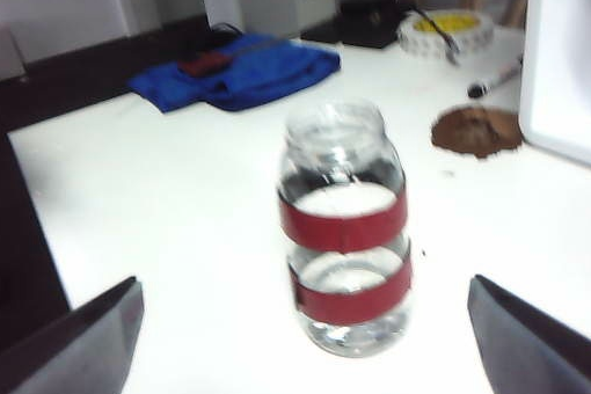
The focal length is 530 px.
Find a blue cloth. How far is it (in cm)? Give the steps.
Location: (269, 73)
Edges: (155, 104), (315, 47)
Apparent size = sqrt((315 - 155)**2 + (104 - 47)**2) = 170 px
Real size ~ 20.2 cm
Depth = focal length * real size / apparent size = 530 * 20.2 / 170 = 63.0 cm
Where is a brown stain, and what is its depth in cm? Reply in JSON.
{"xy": [478, 131], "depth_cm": 47.6}
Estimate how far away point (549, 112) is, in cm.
42.4
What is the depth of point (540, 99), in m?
0.417
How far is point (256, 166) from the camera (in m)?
0.471
